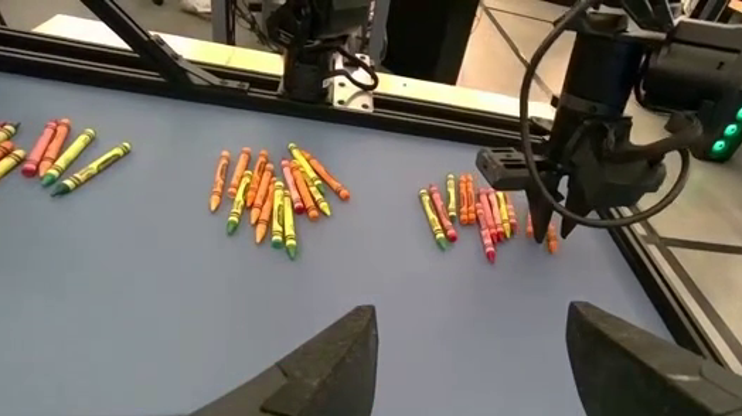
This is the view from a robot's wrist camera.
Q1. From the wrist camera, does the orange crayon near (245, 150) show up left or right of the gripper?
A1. Left

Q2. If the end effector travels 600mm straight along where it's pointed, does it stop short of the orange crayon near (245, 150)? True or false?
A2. False

